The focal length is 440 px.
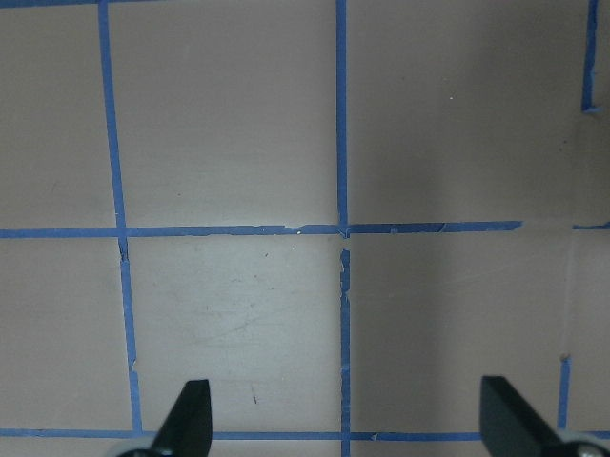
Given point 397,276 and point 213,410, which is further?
point 213,410

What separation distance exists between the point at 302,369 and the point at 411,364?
0.121 metres

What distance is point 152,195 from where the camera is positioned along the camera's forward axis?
0.471 metres

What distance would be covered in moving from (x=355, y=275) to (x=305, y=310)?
0.222 ft

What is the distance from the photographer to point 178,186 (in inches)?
18.42

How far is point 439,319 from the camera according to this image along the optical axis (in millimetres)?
480

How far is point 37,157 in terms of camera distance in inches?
18.46

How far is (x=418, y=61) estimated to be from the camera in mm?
440

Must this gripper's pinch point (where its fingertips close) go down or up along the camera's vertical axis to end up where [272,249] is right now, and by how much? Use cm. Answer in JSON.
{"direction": "up", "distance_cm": 3.6}

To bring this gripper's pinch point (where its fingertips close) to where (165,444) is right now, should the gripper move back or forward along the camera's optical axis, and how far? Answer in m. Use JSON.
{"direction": "back", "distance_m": 0.049}

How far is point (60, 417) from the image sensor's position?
516 millimetres

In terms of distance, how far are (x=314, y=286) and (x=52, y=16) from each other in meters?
0.385

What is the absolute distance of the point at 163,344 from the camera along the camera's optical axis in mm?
496

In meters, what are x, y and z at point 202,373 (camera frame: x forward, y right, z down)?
(0.500, -0.119, 0.162)

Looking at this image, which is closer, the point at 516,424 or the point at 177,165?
the point at 516,424

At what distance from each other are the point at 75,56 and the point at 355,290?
38.0 cm

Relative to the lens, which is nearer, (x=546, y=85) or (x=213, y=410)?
(x=546, y=85)

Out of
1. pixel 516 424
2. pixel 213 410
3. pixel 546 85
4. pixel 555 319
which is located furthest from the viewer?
pixel 213 410

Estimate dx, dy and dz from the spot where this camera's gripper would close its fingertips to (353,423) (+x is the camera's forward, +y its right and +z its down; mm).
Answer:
(342, 39, 162)

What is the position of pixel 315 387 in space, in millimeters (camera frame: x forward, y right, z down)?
(497, 8, 178)

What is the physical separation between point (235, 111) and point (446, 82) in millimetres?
214

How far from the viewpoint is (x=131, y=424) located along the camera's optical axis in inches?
20.21

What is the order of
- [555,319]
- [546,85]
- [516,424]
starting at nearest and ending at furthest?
1. [516,424]
2. [546,85]
3. [555,319]

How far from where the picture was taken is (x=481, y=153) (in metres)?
0.451

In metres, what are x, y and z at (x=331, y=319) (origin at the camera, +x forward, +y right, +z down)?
(0.484, 0.026, 0.098)

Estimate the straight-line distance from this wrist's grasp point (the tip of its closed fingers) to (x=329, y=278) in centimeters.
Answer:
31.7

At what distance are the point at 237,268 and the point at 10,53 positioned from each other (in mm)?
322
